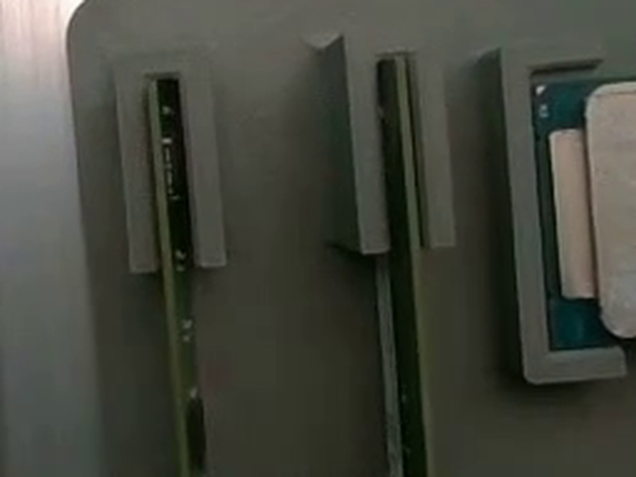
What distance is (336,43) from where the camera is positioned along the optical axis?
6.36 inches

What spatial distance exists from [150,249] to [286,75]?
0.04m

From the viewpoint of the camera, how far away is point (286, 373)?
0.18m

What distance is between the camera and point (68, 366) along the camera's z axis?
18.2 cm

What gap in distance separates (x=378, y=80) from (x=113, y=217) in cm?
5.4

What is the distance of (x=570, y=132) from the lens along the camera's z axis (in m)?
0.17

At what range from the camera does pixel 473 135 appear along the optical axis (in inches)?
7.11

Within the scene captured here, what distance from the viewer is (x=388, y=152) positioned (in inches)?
6.19

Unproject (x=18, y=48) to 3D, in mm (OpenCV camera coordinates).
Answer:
(-56, -36, 177)

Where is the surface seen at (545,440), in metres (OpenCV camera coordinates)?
(0.040, 0.037, 0.188)

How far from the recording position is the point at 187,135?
0.15 metres

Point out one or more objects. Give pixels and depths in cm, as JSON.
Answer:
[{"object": "ram", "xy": [175, 311], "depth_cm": 15.2}]

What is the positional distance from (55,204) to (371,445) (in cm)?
7.3

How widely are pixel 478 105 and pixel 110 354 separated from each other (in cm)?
8.0

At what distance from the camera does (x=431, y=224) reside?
0.517 ft
